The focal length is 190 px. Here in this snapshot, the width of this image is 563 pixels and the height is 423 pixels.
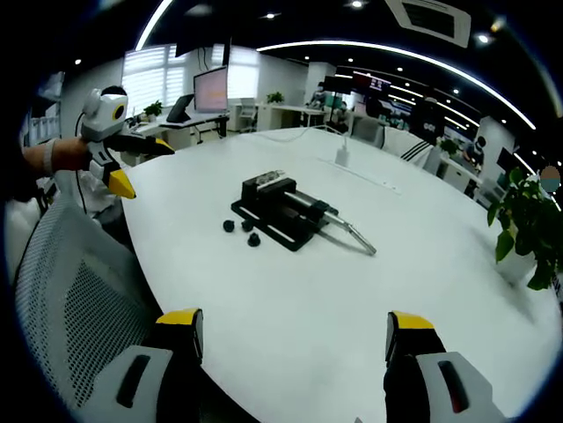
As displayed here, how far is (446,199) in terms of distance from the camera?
21.58 inches

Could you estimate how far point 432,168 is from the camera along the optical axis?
0.873m

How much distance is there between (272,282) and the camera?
21.5cm

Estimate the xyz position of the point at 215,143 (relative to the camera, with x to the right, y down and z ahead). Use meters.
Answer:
(-0.309, -0.335, 0.673)

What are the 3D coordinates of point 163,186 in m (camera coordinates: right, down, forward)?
(-0.306, -0.092, 0.368)

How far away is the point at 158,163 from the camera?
0.483m

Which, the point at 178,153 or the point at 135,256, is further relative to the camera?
the point at 178,153

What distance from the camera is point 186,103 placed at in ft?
1.971

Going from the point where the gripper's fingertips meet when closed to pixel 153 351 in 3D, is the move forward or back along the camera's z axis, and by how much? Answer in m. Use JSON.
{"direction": "back", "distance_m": 0.072}

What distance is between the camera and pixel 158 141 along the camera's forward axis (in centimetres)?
25.0

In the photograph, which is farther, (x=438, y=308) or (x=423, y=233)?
(x=423, y=233)

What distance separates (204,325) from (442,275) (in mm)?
369

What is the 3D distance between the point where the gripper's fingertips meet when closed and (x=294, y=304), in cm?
7.5

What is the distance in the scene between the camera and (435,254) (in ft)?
0.939

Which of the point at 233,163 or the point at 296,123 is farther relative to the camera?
the point at 296,123

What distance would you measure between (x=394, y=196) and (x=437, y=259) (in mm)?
232

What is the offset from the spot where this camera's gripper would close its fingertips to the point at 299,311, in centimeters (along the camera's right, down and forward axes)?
(0.6, 3.3, 6.3)

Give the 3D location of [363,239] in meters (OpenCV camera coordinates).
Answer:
(0.110, 0.022, 0.263)

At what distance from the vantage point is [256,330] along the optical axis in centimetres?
16.6

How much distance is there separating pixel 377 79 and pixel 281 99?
250.3 cm

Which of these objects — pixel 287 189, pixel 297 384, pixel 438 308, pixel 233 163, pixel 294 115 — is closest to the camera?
pixel 297 384

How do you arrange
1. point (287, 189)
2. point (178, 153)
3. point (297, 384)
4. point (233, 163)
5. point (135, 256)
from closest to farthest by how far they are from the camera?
1. point (297, 384)
2. point (135, 256)
3. point (287, 189)
4. point (233, 163)
5. point (178, 153)

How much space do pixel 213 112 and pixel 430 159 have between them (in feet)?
4.198

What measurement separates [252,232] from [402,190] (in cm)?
48.3

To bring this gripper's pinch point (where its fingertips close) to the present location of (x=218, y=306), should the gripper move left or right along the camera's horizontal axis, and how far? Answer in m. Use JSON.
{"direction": "left", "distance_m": 0.082}

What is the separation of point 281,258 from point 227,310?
100 millimetres

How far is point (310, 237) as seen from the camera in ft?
0.930
